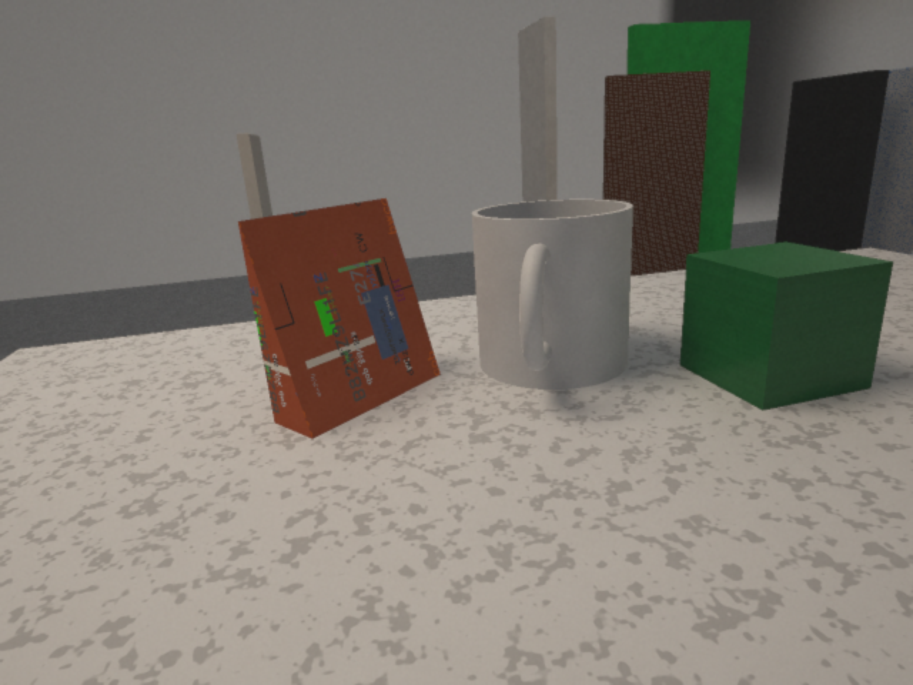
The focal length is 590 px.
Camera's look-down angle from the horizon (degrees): 19
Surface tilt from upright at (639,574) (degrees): 90
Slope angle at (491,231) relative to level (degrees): 90
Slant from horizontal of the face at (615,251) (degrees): 90
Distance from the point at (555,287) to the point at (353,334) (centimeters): 10.2
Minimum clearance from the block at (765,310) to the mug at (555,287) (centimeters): 2.7
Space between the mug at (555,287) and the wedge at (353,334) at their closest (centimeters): 2.4
